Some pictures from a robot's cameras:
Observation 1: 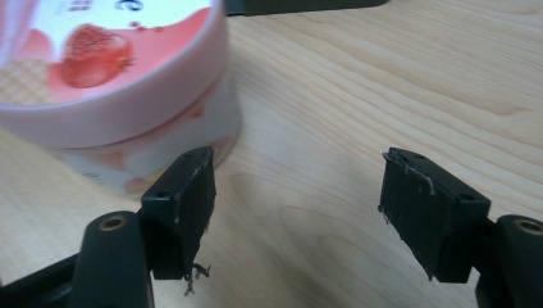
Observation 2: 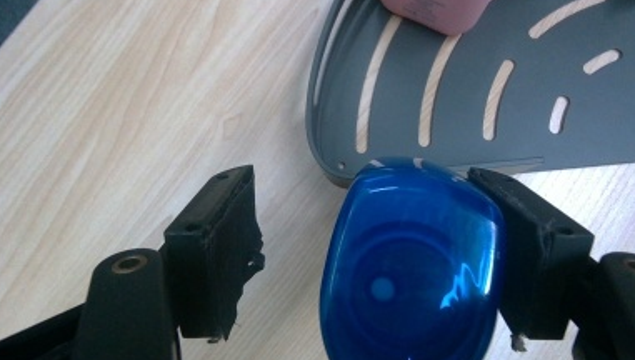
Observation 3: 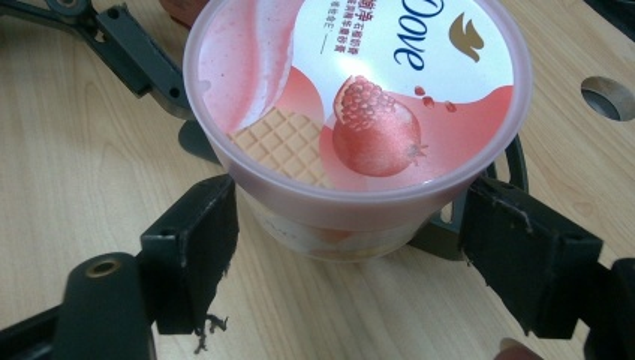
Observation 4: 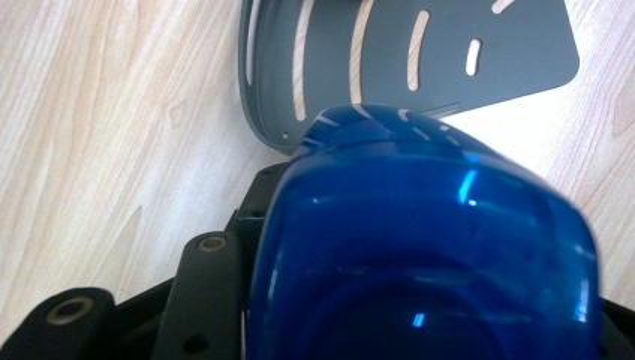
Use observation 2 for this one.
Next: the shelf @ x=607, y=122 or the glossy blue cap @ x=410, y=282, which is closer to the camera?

The glossy blue cap, by the look of it.

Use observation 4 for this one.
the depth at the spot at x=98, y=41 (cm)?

It's 24 cm away.

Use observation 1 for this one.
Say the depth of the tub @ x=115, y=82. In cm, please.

Its depth is about 8 cm.

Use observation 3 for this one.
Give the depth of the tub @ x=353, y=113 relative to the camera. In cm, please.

About 7 cm from the camera.

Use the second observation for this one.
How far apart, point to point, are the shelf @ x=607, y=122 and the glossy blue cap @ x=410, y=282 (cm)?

My estimate is 22 cm.

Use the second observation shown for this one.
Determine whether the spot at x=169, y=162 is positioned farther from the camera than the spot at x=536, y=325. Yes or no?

yes

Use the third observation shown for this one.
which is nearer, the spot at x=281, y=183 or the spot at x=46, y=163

Looks like the spot at x=281, y=183.

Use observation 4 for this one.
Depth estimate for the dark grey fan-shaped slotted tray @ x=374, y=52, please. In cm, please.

Estimated at 23 cm.

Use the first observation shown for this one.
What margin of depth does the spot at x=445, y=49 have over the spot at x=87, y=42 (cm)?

Around 10 cm, I think.

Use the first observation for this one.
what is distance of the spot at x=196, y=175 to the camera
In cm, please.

Depth: 8 cm.

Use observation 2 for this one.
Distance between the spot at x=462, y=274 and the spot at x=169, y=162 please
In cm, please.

The distance is about 23 cm.

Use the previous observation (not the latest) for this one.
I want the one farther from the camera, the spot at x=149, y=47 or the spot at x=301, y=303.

The spot at x=301, y=303 lies farther out.

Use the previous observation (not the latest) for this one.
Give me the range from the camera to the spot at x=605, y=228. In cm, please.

The spot at x=605, y=228 sits about 22 cm away.

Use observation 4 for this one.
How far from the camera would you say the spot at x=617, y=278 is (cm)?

Maybe 22 cm.

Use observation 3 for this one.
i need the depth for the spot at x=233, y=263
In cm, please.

That's 19 cm.

